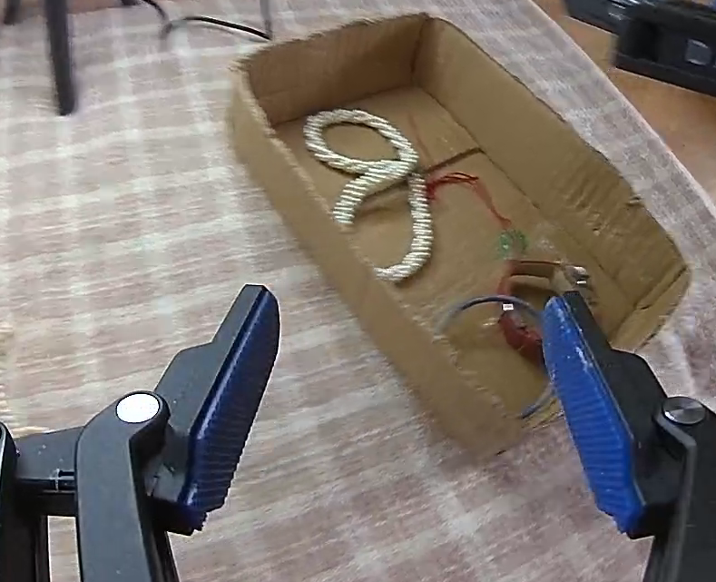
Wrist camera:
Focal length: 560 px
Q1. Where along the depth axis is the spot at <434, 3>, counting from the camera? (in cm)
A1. The camera is 48.7 cm from the spot at <434, 3>.

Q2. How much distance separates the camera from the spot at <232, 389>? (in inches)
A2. The spot at <232, 389> sits about 3.8 in away.

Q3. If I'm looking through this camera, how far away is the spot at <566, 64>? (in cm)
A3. Maybe 47.2 cm.

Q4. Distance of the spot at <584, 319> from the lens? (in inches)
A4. Its depth is about 3.9 in.

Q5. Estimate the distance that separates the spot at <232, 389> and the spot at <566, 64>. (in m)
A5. 0.492 m

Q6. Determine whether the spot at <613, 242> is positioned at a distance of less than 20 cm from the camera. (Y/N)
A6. N

